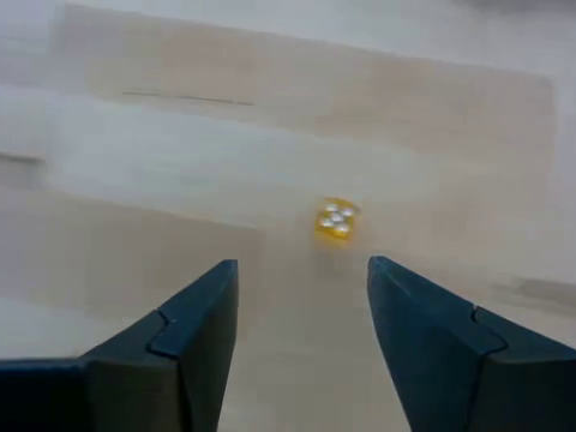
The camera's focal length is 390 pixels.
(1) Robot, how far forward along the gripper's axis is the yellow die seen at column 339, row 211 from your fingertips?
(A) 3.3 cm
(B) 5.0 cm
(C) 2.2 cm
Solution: B
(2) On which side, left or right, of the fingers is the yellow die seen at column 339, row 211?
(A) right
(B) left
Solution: A
